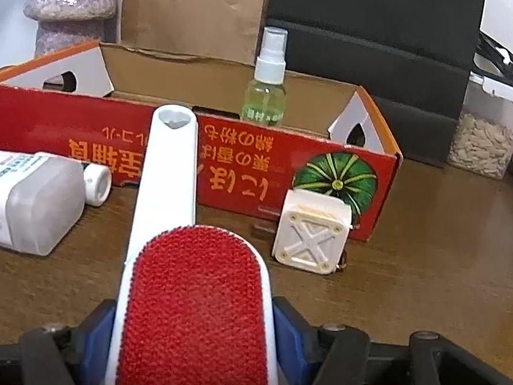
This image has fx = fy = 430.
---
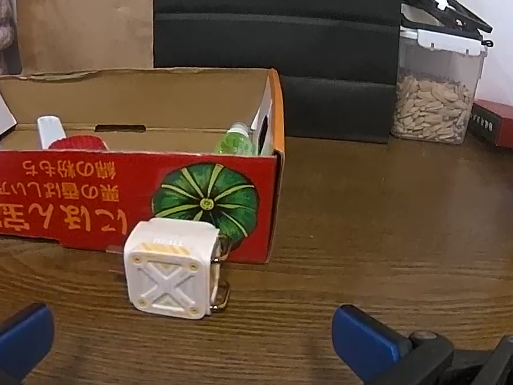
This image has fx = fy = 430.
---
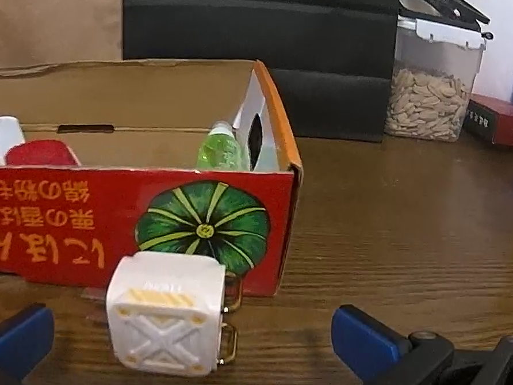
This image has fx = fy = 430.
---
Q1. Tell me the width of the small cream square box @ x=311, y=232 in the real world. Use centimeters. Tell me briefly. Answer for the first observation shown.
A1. Best guess: 4.3 centimeters.

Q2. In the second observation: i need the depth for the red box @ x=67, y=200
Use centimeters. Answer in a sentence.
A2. Its depth is about 25.1 centimeters.

